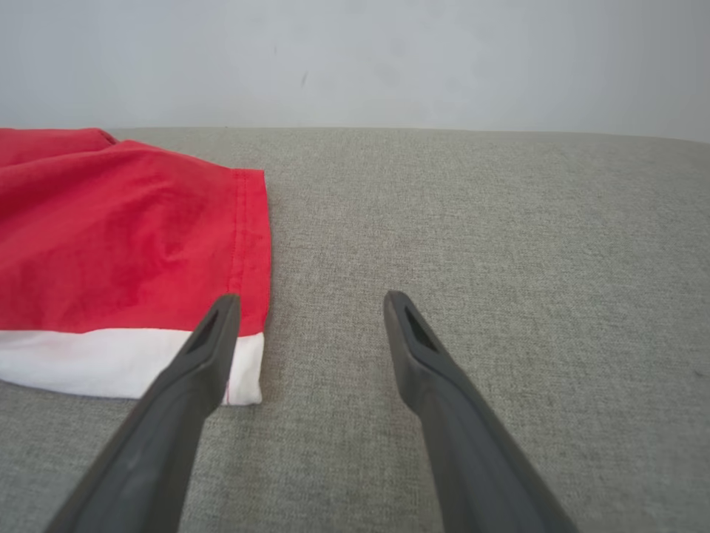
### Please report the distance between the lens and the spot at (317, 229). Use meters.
It's 0.203 m away.

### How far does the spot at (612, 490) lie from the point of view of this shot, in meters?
The camera is 0.113 m from the spot at (612, 490).

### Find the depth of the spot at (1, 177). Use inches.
About 5.8 in from the camera.

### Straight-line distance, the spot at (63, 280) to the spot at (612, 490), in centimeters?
I get 21.2 cm.

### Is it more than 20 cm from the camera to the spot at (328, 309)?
No

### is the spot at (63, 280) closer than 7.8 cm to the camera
No

